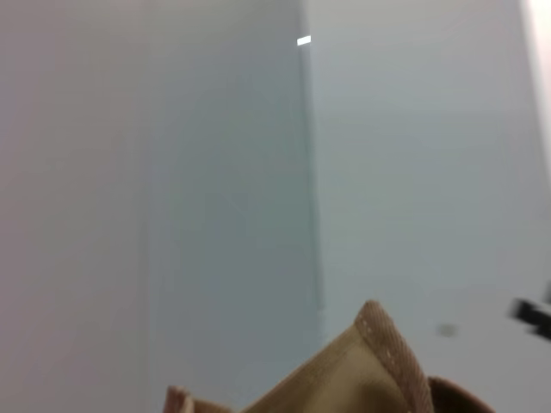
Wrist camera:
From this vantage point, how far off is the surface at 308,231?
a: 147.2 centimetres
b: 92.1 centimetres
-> b
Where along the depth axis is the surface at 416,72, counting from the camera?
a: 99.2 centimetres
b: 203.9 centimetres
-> a
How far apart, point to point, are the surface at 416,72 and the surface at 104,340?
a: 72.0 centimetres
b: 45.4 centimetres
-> a
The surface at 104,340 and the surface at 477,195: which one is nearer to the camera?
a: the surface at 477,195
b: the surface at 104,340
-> b
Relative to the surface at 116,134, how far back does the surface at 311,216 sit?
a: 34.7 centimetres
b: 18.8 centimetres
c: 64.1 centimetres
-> b
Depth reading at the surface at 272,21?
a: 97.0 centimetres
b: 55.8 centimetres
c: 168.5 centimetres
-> a
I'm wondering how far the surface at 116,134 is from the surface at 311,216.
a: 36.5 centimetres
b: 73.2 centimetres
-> a
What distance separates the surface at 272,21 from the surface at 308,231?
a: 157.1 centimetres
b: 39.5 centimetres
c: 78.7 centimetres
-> b
